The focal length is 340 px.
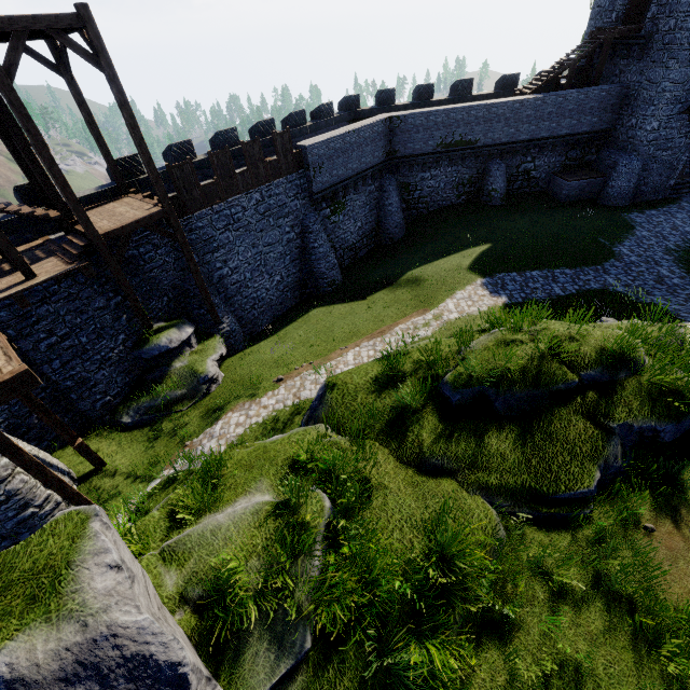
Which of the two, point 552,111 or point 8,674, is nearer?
point 8,674

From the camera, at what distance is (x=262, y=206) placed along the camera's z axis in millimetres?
18953

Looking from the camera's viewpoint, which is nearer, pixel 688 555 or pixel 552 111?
pixel 688 555

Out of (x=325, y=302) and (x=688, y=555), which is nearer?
(x=688, y=555)

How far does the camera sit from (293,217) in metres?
20.9

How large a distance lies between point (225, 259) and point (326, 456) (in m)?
14.8

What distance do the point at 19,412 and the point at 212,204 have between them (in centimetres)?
1143

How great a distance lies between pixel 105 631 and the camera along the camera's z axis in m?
3.14

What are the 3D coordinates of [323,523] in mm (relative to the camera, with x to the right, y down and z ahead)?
(-329, 2792, 5398)

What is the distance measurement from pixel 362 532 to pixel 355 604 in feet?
3.17

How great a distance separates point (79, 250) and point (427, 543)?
1486 centimetres

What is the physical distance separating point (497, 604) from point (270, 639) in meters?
3.41

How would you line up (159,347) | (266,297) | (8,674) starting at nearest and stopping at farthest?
(8,674), (159,347), (266,297)

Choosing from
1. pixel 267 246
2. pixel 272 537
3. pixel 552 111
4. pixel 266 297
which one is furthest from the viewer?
pixel 552 111

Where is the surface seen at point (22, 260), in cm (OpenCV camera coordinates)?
(-1086, -285, 1160)

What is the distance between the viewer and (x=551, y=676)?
4.67 m

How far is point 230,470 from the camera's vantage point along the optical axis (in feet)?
22.2

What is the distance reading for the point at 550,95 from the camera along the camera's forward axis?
77.2 feet

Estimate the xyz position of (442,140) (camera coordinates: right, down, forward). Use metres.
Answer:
(6.99, -14.64, 24.72)

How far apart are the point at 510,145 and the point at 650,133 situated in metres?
8.49

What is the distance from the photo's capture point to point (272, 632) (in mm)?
4539

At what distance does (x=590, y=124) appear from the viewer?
2495cm

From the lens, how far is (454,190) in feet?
90.4
